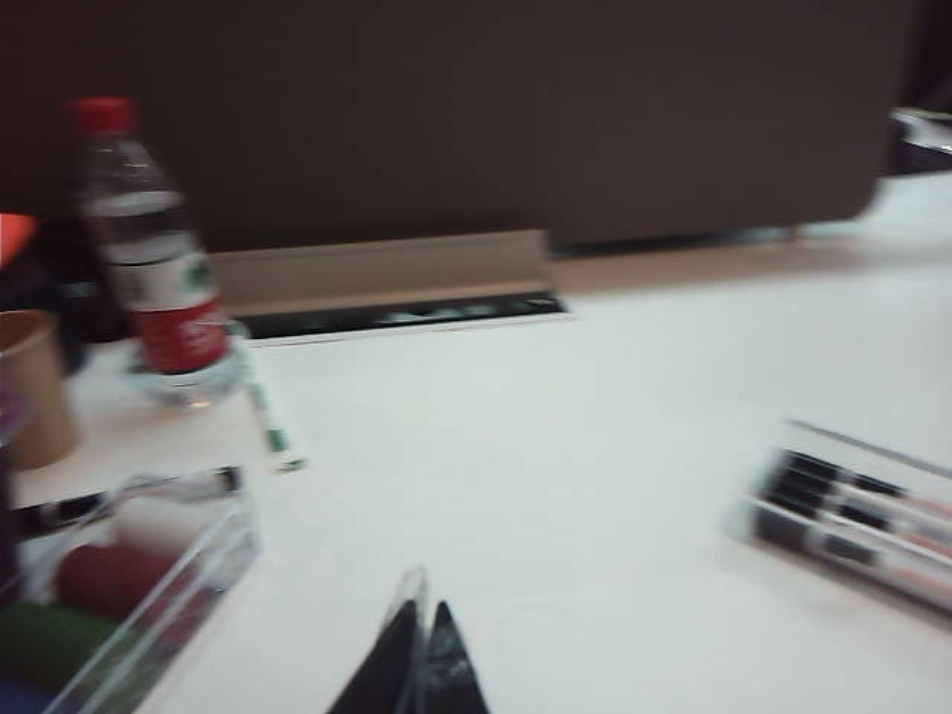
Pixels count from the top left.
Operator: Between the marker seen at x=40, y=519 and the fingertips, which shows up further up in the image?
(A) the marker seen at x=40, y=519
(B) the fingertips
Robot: (A) the marker seen at x=40, y=519
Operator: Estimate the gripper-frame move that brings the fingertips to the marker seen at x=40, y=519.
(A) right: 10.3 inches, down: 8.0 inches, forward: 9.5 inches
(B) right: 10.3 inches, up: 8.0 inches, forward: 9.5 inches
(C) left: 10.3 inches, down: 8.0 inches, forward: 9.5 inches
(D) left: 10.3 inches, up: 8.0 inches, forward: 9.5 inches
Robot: (C) left: 10.3 inches, down: 8.0 inches, forward: 9.5 inches
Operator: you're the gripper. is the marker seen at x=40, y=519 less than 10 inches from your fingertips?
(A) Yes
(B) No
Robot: (B) No
